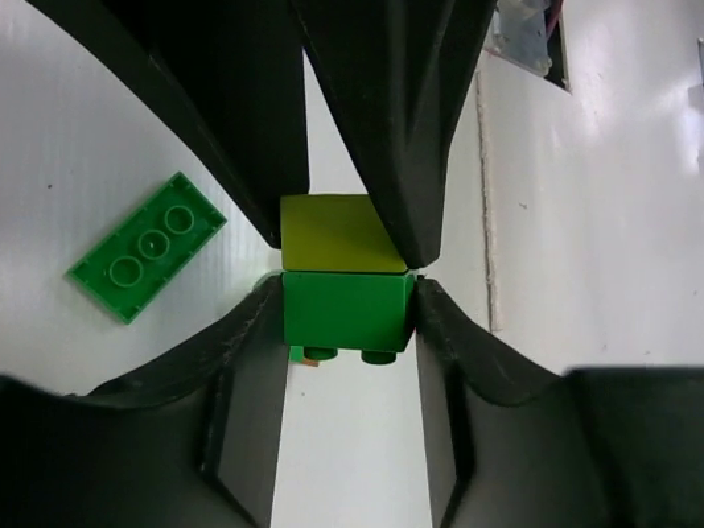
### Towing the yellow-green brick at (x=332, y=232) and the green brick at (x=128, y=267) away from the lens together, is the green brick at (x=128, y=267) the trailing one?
No

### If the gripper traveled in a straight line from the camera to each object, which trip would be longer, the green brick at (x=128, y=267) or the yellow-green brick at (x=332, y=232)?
The green brick

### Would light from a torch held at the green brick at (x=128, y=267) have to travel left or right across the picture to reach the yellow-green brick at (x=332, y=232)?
Right

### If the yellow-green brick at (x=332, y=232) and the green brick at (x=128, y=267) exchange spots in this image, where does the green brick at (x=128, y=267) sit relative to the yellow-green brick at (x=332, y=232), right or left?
Right

